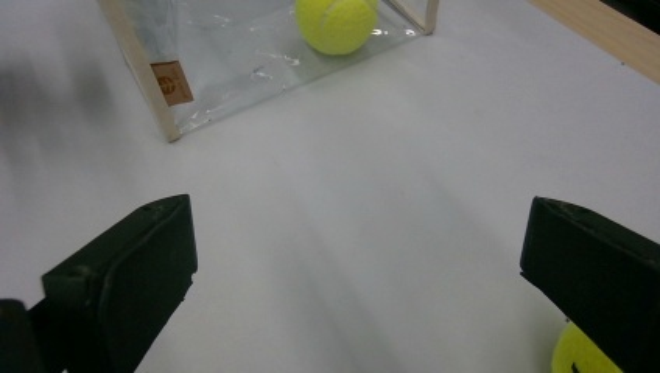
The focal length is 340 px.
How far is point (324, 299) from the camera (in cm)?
19.6
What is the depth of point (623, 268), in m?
0.067
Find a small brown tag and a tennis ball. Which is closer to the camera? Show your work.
Small brown tag: pixel (168, 72), depth ≈ 21.8 cm
Tennis ball: pixel (335, 20), depth ≈ 25.0 cm
Compare the depths: 21.8 < 25.0
Closer: small brown tag
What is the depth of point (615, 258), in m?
0.068
